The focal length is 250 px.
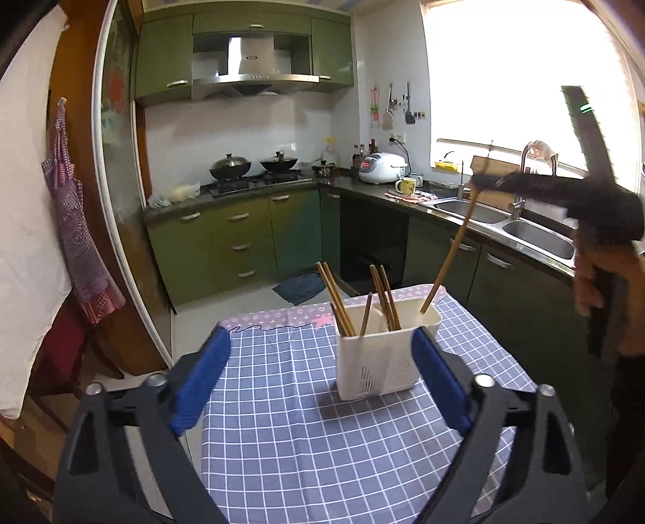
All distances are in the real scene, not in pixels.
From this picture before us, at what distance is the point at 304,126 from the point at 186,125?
1075mm

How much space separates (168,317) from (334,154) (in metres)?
2.02

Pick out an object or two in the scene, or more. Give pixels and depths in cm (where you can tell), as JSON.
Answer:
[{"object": "blue checked cloth", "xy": [306, 435], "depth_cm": 30.5}, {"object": "white utensil caddy", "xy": [379, 355], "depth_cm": 30.4}, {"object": "chopstick", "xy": [452, 250]}, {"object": "double sink", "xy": [512, 226], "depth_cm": 88.5}]

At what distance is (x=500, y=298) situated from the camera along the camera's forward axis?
757 mm

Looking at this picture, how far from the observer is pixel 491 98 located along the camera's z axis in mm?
928

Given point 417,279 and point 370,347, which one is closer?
point 370,347

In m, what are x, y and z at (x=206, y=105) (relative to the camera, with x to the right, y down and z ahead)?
(-0.934, -1.304, 1.577)

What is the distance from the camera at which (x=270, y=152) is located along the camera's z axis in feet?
6.62

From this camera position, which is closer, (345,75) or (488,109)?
(488,109)

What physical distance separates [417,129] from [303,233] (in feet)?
3.85

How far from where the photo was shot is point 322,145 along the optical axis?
87.51 inches

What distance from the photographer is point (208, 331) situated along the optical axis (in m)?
1.52

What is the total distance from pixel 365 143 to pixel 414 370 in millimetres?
2004

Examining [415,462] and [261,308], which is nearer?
[415,462]

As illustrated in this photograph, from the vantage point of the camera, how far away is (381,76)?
5.046 feet

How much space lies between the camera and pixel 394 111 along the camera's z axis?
5.196 ft

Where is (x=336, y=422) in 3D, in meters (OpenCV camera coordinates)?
(0.026, 0.244, 0.324)

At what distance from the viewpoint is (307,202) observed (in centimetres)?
181.4
